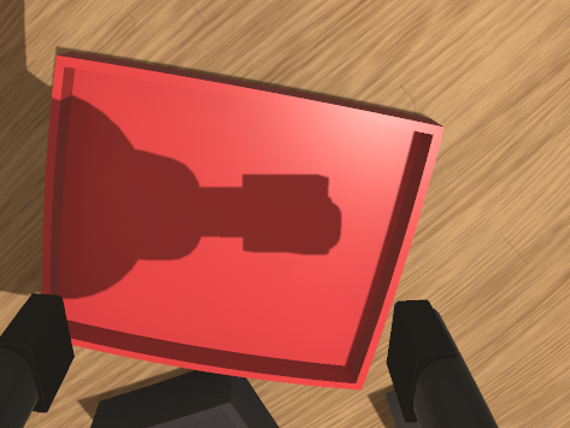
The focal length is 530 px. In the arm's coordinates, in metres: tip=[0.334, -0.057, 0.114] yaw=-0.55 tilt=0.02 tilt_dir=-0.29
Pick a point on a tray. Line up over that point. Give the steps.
Tray: at (228, 220)
Spot straight below the gripper: (234, 238)
Gap right in the image: about -0.002 m
Gap up in the image: about 0.008 m
Image right, in the arm's axes = (cos(yaw), sin(yaw)) = (cos(-0.55), sin(-0.55)) = (0.853, -0.523)
Image up, in the arm's axes = (-sin(yaw), cos(yaw)) = (0.523, 0.853)
Move = gap right * image right + gap up * image up = -0.002 * (0.853, -0.523) + 0.008 * (0.523, 0.853) = (0.002, 0.008) m
Target = tip + move = (0.334, -0.057) + (0.002, 0.008) = (0.336, -0.049) m
Length of the move = sqrt(0.002^2 + 0.008^2) = 0.008 m
Lined up already (within 0.02 m)? 0.008 < 0.02, so yes
